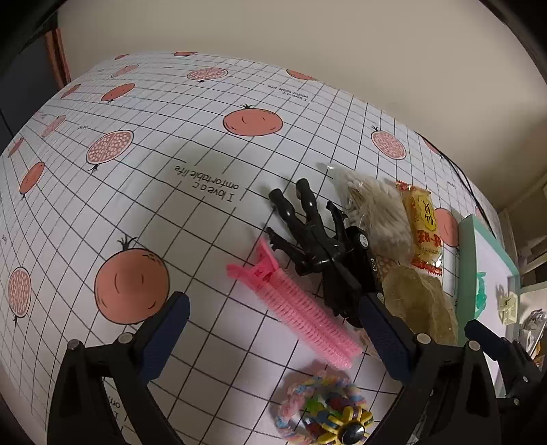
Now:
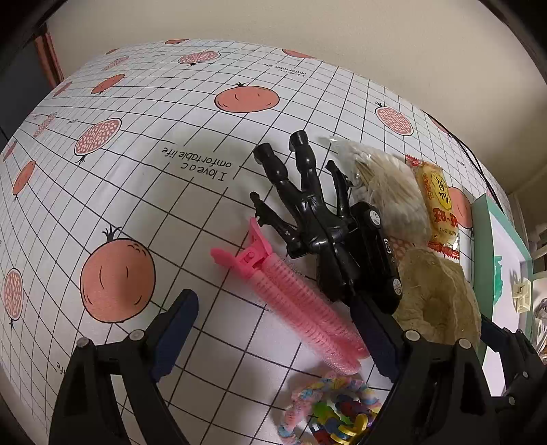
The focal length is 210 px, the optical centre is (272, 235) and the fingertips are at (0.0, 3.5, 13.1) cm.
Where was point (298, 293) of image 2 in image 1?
[300, 302]
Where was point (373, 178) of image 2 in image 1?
[364, 204]
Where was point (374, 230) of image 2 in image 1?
[363, 251]
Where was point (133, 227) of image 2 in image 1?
[148, 239]
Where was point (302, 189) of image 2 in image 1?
[306, 222]
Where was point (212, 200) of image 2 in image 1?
[221, 219]
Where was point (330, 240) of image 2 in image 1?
[331, 259]
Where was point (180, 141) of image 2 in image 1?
[191, 161]
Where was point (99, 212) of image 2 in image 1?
[114, 222]
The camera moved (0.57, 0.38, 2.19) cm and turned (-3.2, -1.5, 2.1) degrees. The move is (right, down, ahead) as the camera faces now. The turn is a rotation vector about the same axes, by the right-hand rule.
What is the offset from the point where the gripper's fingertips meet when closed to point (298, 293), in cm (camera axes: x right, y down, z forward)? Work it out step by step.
Same point in image 1: (300, 302)
Lens distortion: small
Corrected for the turn = (300, 302) rotated by (3.2, 1.5, -2.1) degrees = (307, 288)
Disparity in x = 307 − 298 = 9 px, too small to triangulate
Depth by eye ≈ 10.4 cm
Right of the camera = (x − centre x) × depth / focal length = (298 − 272) × 10.4 / 210 = 1.3 cm
Down from the camera = (y − centre y) × depth / focal length = (293 − 235) × 10.4 / 210 = 2.9 cm
From the fingertips = (right, down, depth) − fingertips = (1.3, 2.9, 10.4) − (0.0, 3.5, 13.1) = (1.3, -0.6, -2.7) cm
Between the fingers? maybe
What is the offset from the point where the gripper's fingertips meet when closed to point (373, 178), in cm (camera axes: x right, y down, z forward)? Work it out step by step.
Same point in image 1: (364, 204)
Lens distortion: too large to triangulate
Depth by eye ≈ 14.0 cm
Right of the camera ≈ 7.5 cm
Down from the camera ≈ -4.2 cm
From the fingertips = (right, down, depth) − fingertips = (7.5, -4.2, 14.0) − (0.0, 3.5, 13.1) = (7.5, -7.7, 0.9) cm
Between the fingers? no
